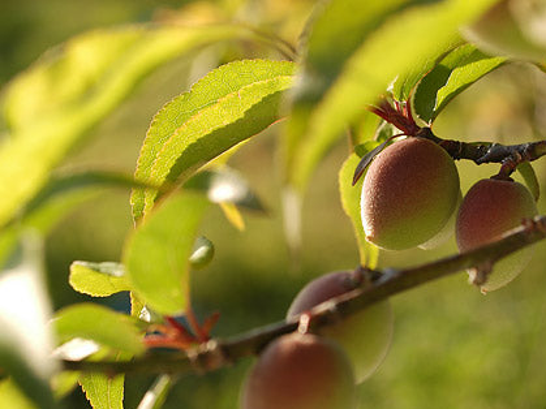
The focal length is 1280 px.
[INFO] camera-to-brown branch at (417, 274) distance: 27.5 centimetres
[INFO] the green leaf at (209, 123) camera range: 31.8 centimetres
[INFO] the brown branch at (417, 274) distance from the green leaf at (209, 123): 7.6 centimetres
